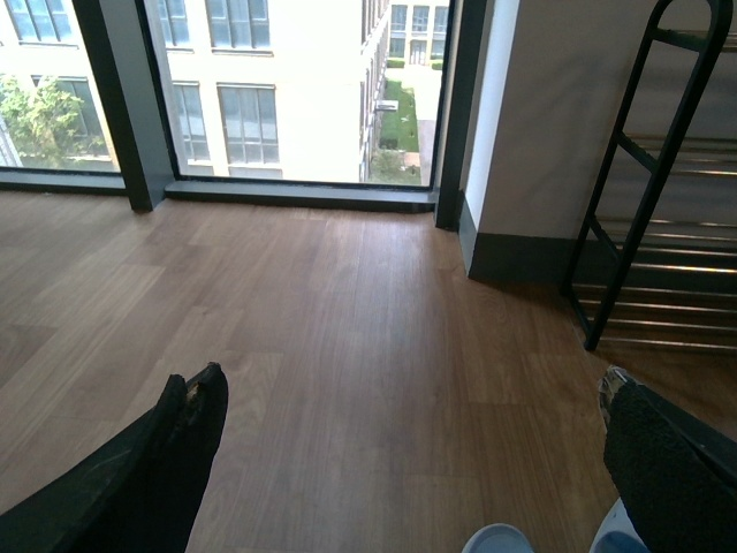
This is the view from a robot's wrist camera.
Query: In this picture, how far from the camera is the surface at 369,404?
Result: 71.5 centimeters
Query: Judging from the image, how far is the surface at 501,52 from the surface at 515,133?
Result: 14.8 centimeters
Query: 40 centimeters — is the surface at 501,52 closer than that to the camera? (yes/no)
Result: no
